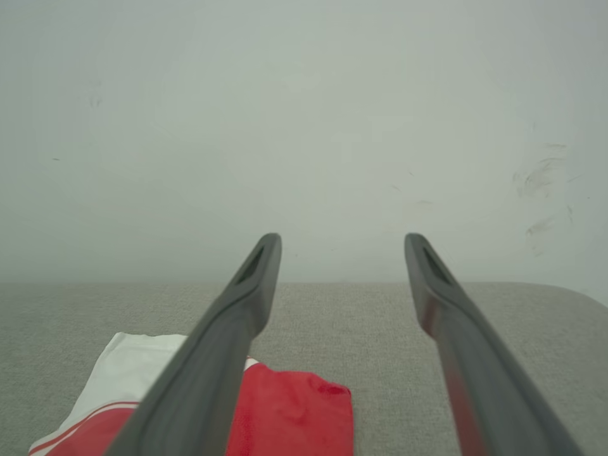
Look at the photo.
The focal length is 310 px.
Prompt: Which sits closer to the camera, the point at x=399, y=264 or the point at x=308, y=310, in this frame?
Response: The point at x=308, y=310.

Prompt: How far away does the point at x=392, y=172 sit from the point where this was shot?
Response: ~0.517 m.

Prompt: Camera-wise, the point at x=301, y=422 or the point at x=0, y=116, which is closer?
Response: The point at x=301, y=422.

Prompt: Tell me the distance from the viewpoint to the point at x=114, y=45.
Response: ~0.509 m.

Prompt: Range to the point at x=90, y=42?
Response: ~0.512 m.

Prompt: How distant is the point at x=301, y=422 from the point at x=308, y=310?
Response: ~0.164 m.

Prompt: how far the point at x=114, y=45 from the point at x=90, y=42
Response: ~0.041 m.

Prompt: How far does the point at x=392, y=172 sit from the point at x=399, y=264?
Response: ~0.178 m.

